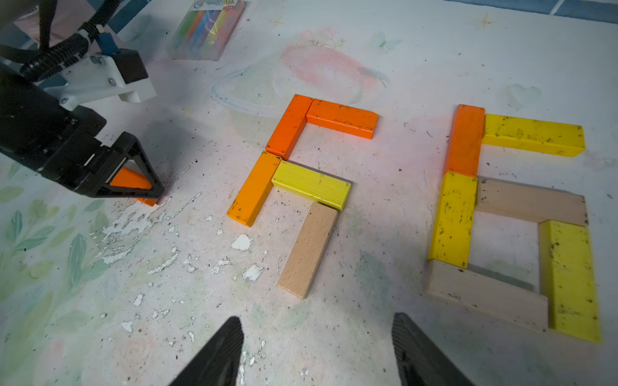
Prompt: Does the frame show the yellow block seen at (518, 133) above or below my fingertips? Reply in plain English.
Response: In the frame, the yellow block seen at (518, 133) is above the fingertips.

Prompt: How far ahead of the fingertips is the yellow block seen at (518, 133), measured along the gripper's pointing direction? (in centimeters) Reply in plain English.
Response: Looks like 18.1 centimetres.

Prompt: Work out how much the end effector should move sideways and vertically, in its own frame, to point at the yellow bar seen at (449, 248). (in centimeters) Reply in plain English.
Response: It's 12.8 centimetres right and 4.2 centimetres down in the gripper's frame.

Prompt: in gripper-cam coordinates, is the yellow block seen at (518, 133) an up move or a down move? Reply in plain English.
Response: Shift up.

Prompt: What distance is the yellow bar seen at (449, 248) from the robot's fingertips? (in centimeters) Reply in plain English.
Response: The gap is 16.9 centimetres.

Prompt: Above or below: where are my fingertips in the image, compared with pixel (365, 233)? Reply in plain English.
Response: In the image, the fingertips are below pixel (365, 233).

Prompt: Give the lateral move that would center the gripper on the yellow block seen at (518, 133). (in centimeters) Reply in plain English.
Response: Roughly 22.3 centimetres right.

